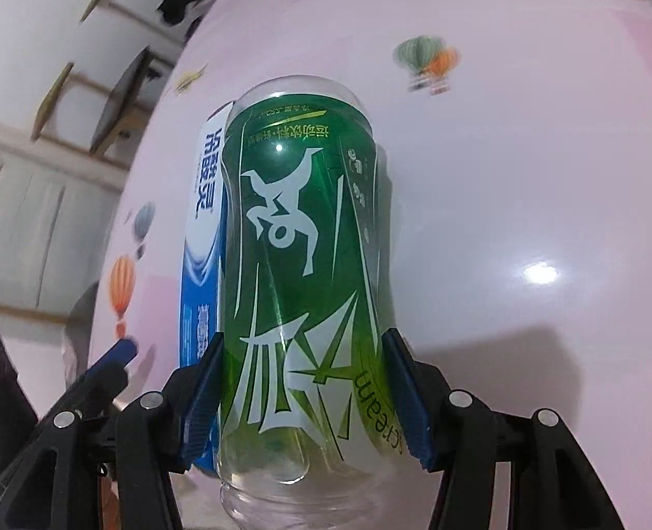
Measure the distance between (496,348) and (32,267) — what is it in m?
1.745

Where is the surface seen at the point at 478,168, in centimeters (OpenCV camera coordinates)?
(7.0, -4.3, 12.9)

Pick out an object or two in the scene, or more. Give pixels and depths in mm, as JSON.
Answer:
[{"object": "green label", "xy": [307, 271], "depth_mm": 97}]

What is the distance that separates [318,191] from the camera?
10.5 centimetres

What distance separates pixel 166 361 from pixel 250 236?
0.177 metres

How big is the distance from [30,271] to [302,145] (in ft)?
5.537

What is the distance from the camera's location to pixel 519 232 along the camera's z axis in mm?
115

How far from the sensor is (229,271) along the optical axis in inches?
4.16

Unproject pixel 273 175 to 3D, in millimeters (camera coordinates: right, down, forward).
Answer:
(-18, -32, 108)

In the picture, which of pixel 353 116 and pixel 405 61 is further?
pixel 405 61

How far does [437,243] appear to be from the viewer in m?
0.134

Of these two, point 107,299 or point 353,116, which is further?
point 107,299

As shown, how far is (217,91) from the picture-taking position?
0.912 ft

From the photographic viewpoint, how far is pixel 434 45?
0.503ft

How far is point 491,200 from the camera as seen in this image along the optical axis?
124 millimetres

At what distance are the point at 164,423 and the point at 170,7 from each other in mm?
1201

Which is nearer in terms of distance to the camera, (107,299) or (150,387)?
(150,387)

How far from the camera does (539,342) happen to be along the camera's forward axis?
10.2 centimetres
